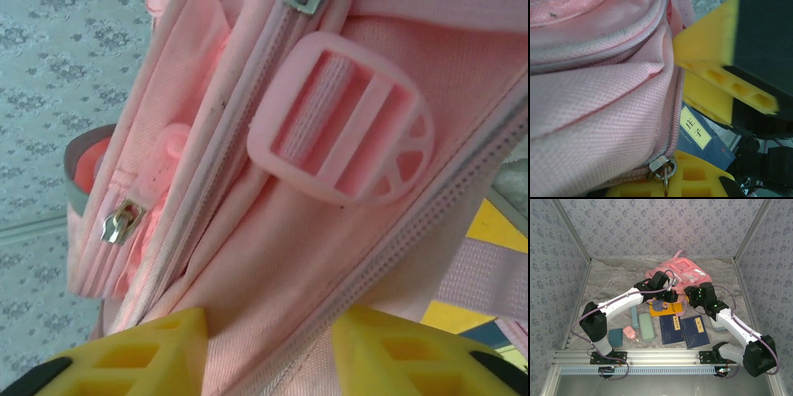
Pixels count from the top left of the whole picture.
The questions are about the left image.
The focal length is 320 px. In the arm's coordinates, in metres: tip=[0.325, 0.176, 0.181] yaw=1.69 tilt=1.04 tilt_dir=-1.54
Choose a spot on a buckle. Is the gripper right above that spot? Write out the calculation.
Buckle: pixel (342, 124)
Spot straight below the gripper: (268, 320)
Gap right in the picture: about 0.012 m
Gap up in the picture: about 0.056 m
Picture right, in the arm's axes = (cos(yaw), sin(yaw)) = (cos(1.69), sin(1.69)) = (-0.119, 0.993)
Picture up, in the arm's axes = (-sin(yaw), cos(yaw)) = (-0.993, -0.119)
Move = gap right * picture right + gap up * picture up = 0.012 * (-0.119, 0.993) + 0.056 * (-0.993, -0.119) = (-0.057, 0.005) m
Target = tip + move = (0.325, 0.176) + (-0.057, 0.005) = (0.268, 0.181) m
Distance to move = sqrt((-0.057)^2 + 0.005^2) = 0.057 m
Lined up (within 0.02 m)? 0.057 >= 0.02, so no
